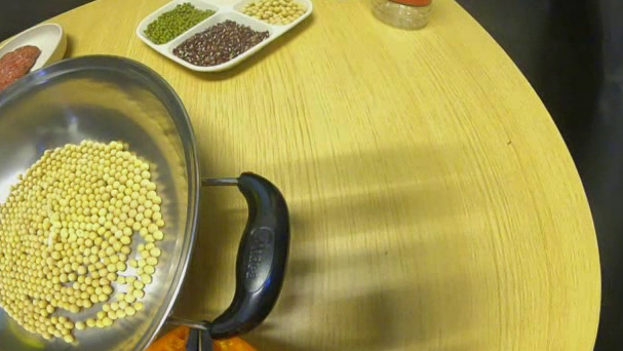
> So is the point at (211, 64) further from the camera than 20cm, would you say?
Yes.
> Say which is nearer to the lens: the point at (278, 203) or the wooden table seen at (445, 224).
The point at (278, 203).
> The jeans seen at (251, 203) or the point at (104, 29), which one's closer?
No jeans in this image.
